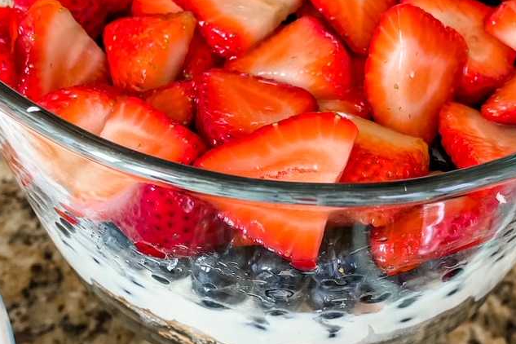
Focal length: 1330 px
Measured across, the halved strawberry at (x=286, y=161) comes to 3.4 cm.
The halved strawberry at (x=286, y=161) appears at a camera distance of 33.8 cm.
